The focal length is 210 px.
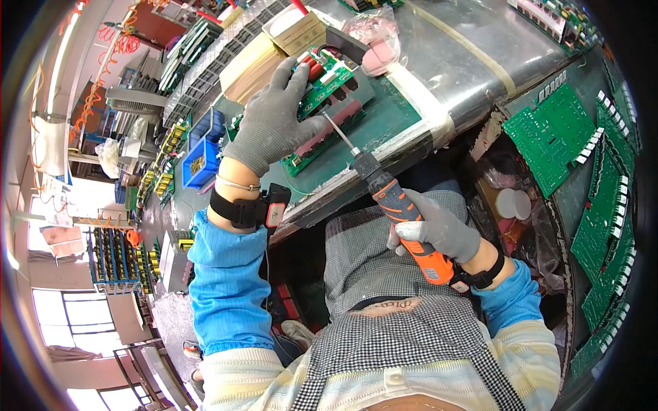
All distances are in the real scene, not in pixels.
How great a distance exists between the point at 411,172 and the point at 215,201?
495 mm

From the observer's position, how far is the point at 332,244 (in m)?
0.534

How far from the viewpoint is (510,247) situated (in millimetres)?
497

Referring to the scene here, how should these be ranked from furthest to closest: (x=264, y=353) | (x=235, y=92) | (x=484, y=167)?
(x=484, y=167)
(x=235, y=92)
(x=264, y=353)

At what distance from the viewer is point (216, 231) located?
0.217 metres

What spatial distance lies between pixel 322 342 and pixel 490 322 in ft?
0.968

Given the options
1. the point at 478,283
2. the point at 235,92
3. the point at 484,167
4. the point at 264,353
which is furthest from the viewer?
the point at 484,167

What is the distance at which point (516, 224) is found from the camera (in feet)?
1.552

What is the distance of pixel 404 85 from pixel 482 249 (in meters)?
0.290

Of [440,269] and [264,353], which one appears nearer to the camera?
[264,353]

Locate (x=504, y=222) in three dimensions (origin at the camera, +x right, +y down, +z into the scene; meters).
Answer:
(0.586, 0.067, 0.512)

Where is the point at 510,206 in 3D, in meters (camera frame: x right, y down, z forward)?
(0.584, 0.013, 0.481)

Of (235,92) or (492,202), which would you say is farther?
(492,202)

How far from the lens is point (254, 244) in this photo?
0.810 feet

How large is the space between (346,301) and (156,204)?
0.918 m

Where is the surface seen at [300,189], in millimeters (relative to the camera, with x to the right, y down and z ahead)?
(-49, -24, 385)

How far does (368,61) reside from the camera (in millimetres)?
335

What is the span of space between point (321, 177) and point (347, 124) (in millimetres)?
104

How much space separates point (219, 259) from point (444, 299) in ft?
1.012

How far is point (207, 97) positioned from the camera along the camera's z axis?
2.053 ft

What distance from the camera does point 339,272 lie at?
1.658 ft

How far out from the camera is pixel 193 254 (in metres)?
0.224

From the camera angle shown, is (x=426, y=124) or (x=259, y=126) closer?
(x=259, y=126)
